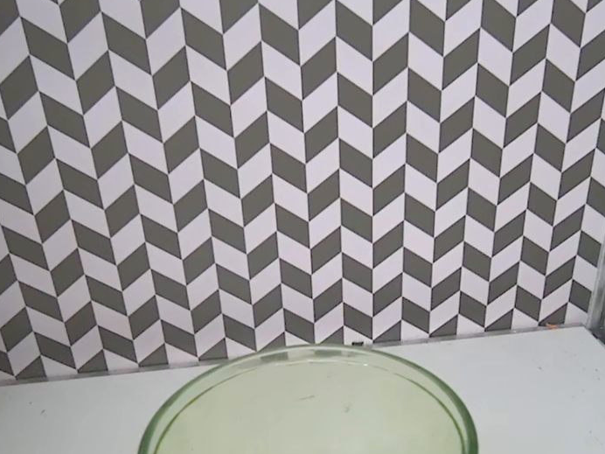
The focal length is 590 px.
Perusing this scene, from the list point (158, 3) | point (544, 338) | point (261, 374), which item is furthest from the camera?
point (544, 338)

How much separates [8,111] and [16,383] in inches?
7.62

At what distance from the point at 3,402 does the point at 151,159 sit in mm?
193

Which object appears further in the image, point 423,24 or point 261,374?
point 423,24

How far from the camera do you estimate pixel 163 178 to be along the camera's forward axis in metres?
0.436

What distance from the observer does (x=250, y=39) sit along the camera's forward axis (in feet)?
1.384

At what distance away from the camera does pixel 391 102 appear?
44.2 centimetres

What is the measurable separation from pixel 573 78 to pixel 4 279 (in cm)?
43.5

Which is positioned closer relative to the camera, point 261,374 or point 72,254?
point 261,374

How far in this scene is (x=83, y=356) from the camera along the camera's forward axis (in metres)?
0.460

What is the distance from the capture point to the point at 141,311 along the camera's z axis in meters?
0.457

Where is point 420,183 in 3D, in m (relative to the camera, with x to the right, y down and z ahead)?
(0.090, -0.027, 0.461)

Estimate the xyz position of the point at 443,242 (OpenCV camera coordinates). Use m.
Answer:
(0.113, 0.015, 0.474)

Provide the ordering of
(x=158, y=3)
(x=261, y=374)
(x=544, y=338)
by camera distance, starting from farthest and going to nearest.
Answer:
(x=544, y=338) → (x=158, y=3) → (x=261, y=374)

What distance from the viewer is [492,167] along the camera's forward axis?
464mm

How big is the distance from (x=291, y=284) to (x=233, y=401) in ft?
1.016

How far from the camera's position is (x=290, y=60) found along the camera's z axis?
16.85 inches

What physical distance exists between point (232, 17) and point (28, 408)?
281mm

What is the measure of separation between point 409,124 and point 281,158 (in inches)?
3.71

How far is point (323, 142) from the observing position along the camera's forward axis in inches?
17.47

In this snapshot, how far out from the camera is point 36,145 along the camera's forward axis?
0.420 m

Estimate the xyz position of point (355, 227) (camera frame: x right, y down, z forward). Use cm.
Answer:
(4.2, 0.4, 46.3)
